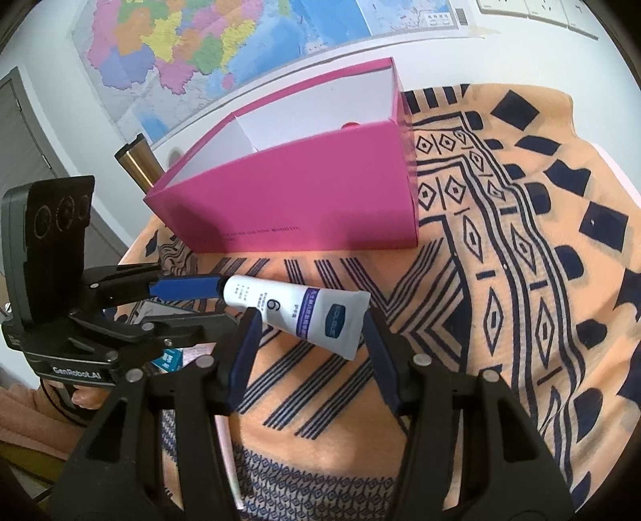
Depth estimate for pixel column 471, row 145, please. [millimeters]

238 millimeters.

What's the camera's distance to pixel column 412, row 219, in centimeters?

16.0 centimeters.

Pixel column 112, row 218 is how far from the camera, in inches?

44.1 inches.

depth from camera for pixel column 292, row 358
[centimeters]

16.0 centimeters.

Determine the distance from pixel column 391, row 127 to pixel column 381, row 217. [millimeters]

69 millimeters.

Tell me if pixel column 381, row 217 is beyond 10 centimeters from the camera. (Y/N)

Y.

